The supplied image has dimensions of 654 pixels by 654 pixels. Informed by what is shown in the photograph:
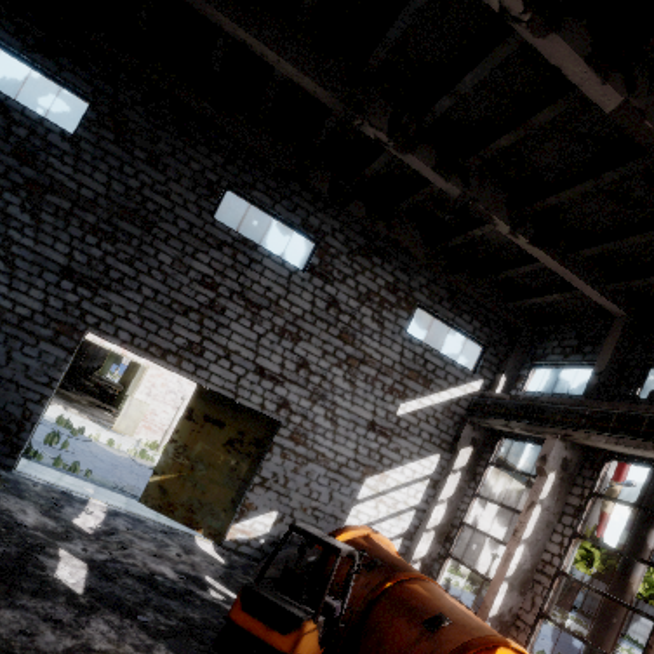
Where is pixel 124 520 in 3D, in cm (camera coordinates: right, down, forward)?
(-500, 488, 1375)

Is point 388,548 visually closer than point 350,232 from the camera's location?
Yes

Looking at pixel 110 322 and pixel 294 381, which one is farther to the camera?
pixel 294 381

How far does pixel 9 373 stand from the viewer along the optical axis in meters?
14.2

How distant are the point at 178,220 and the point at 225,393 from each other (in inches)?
185

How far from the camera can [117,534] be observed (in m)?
12.5

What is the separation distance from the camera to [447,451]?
17.3m

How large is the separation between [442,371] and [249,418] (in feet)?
20.3

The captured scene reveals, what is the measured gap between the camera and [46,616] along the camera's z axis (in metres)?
7.63

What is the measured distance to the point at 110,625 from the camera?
8.01 metres

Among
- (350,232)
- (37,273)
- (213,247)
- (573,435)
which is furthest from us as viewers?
(350,232)

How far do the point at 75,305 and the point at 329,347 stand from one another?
21.7ft

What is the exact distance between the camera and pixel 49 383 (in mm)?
14365

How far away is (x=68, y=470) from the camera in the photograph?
18202 millimetres

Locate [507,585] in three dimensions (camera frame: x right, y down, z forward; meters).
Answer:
(4.36, 6.26, 12.37)

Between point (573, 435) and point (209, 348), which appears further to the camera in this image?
point (209, 348)

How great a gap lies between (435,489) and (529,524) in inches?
185

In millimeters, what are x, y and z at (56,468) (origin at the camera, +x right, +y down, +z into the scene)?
(-8439, 4569, 17864)

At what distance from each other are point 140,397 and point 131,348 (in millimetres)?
18930

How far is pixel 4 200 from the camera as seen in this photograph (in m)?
14.5

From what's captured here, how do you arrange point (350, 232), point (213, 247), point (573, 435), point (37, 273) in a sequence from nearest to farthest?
point (573, 435) < point (37, 273) < point (213, 247) < point (350, 232)

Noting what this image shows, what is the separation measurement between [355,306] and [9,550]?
416 inches

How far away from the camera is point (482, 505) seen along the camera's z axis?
3714 cm
